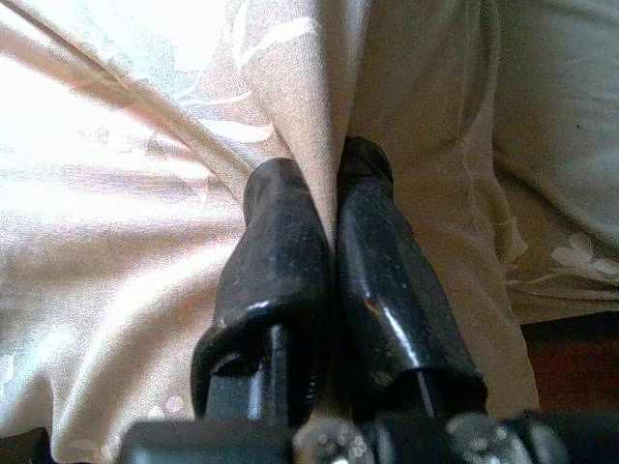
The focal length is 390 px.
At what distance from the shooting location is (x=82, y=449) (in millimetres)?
111

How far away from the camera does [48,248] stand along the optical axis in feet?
0.349

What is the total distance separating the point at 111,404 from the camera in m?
0.107

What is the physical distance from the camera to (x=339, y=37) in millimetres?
73

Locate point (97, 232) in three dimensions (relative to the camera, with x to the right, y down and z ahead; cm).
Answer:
(-5.8, 0.1, 10.4)

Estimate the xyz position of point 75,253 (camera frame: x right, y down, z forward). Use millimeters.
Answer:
(-66, 7, 106)

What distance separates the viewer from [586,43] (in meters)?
0.225

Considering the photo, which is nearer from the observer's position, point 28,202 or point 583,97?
point 28,202

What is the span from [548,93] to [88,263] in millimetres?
251

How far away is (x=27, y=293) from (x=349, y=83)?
10.8 centimetres

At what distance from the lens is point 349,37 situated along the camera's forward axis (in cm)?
7.4

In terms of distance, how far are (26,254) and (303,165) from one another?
8.9cm

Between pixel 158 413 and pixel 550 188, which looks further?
pixel 550 188

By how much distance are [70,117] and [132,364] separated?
0.074 m

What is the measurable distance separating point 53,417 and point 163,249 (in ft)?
0.207

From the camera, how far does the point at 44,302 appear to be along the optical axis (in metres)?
0.112

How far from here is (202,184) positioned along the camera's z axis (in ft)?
0.343

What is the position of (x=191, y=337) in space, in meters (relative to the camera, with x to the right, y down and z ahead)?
(-0.031, 0.029, 0.100)

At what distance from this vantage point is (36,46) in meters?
0.110

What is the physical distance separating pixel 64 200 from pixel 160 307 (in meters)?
0.042
